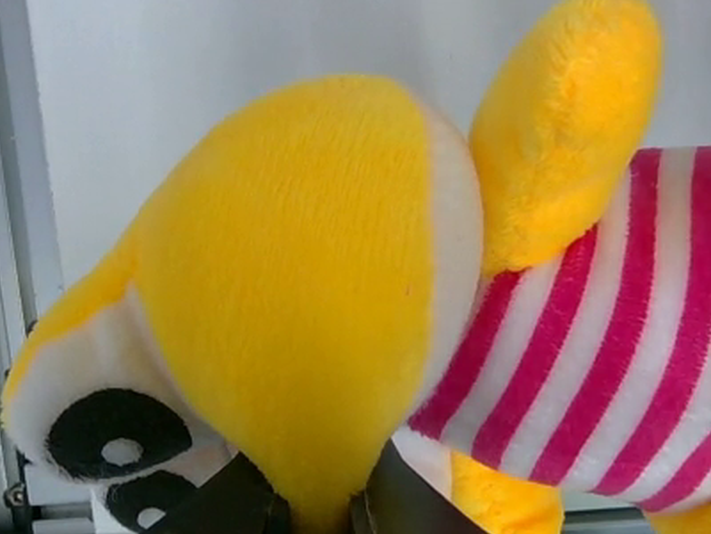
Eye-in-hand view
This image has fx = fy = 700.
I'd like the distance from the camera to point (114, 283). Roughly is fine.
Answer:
10 centimetres.
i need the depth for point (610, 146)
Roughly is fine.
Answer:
10 centimetres.
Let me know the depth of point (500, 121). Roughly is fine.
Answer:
11 centimetres.
